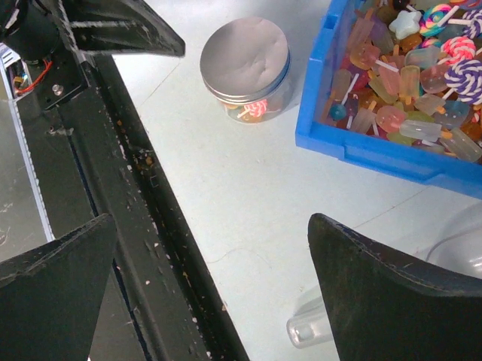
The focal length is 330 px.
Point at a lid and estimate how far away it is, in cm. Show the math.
Pixel: (245, 50)
Edges: (202, 74), (288, 46)
Apparent size = sqrt((288 - 202)**2 + (74 - 46)**2) = 90 px
True size ~ 8.0 cm
Depth = focal length * true size / apparent size = 330 * 8.0 / 90 = 29.3 cm
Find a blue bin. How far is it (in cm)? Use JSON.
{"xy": [428, 168], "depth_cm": 24.2}
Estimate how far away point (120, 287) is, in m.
0.335
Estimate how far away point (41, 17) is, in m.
0.413
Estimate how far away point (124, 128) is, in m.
0.398
